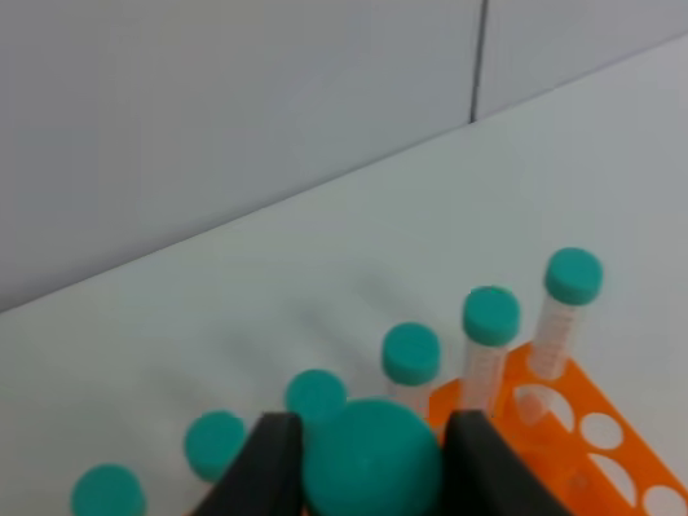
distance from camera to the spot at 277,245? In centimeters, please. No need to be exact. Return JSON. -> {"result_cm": 45}
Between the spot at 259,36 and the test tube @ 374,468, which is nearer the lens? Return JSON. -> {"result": "test tube @ 374,468"}
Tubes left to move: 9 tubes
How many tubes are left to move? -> 9 tubes
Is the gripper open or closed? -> Partly open, around a green-capped tube
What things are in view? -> Green-capped tubes, an orange rack, dark gripper fingers, a white surface
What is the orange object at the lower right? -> It is an orange rack with round holes for holding tubes.
